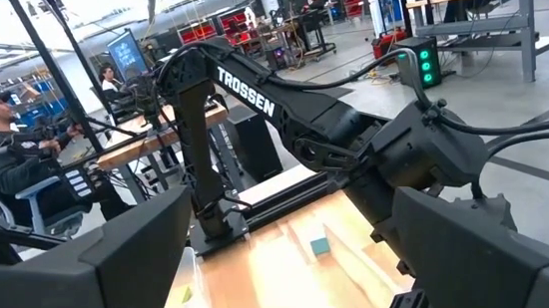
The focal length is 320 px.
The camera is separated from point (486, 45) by 127.2 inches.
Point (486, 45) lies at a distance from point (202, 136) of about 143.4 inches.
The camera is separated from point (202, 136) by 21.7 inches.
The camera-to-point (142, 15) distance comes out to 171.4 inches.
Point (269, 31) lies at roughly 214.9 inches from the camera.
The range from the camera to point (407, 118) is 11.0 inches.
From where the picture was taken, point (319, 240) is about 21.9 inches away.
